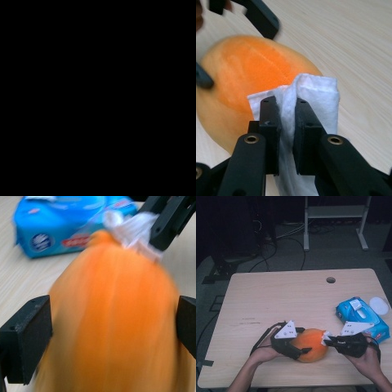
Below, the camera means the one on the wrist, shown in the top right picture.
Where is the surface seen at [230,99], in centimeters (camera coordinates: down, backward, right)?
(0.1, -10.3, -3.8)

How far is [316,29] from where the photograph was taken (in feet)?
1.156

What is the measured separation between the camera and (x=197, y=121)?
21.1 centimetres

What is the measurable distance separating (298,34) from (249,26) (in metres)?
0.102

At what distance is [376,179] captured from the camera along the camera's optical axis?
0.052 metres

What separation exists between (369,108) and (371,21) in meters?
0.219

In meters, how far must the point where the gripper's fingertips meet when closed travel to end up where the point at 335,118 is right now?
0.035

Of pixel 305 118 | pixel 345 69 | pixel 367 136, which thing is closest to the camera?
pixel 305 118

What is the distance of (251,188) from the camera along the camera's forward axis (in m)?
0.045

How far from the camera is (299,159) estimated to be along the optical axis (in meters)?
0.076

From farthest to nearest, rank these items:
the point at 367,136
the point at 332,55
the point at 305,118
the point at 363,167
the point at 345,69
1. the point at 332,55
2. the point at 345,69
3. the point at 367,136
4. the point at 305,118
5. the point at 363,167

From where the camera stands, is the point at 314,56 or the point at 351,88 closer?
the point at 351,88

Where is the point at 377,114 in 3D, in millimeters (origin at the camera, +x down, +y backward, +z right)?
(20, -242, 103)

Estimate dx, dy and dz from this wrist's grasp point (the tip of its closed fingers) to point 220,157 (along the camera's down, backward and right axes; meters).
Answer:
(0.060, -0.074, -0.071)

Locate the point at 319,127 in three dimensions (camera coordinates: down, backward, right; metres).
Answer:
(0.012, -0.074, 0.010)

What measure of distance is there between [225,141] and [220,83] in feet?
0.141

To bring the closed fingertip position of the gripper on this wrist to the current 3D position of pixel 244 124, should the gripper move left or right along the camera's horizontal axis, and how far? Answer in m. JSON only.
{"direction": "left", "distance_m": 0.022}

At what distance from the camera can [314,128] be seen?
0.073 m

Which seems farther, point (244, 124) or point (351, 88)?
point (351, 88)

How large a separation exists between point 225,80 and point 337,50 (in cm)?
24.2

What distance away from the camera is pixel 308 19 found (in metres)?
0.376

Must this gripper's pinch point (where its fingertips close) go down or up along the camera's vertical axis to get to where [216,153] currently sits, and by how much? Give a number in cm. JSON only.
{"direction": "down", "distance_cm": 5.6}

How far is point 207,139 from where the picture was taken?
19.9cm

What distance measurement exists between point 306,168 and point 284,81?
2.26 inches

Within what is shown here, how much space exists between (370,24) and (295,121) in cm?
35.5

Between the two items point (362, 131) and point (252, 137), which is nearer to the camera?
point (252, 137)

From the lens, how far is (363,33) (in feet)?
1.153
